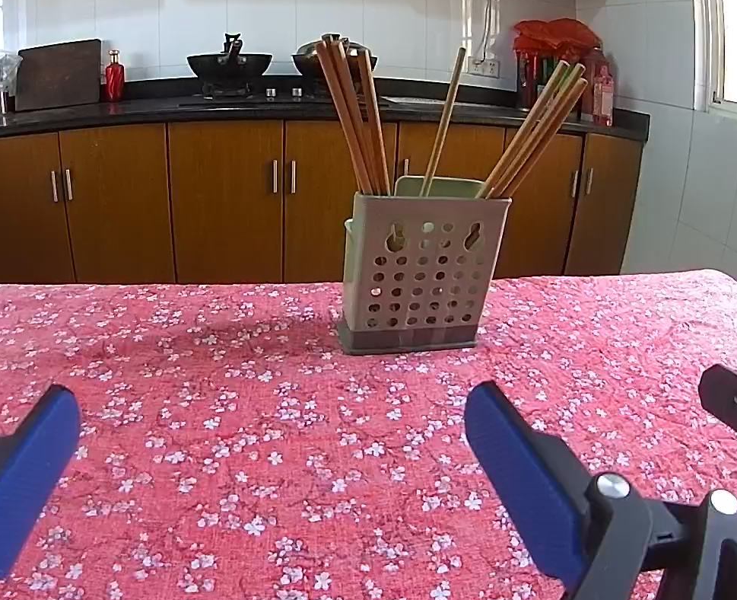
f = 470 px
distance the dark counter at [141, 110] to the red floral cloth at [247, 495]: 1.418 m.
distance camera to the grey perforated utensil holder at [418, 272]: 0.390 m.
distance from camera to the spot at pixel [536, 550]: 0.080 m.
